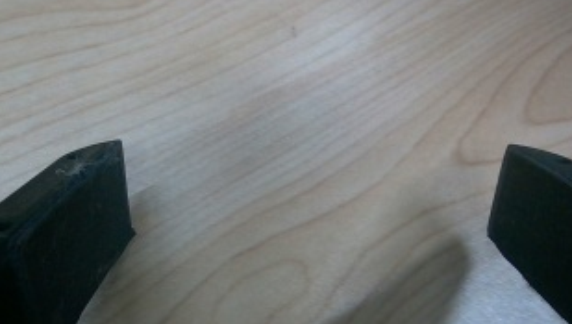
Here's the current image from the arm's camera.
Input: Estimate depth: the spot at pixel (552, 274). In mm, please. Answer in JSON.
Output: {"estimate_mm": 78}
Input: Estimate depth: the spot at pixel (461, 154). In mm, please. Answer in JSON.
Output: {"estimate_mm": 117}
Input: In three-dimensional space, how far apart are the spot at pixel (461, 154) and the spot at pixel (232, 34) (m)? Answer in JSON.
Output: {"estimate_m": 0.077}
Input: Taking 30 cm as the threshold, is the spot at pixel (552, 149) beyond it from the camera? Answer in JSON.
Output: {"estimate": false}
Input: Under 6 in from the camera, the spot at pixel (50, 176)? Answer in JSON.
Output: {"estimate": true}
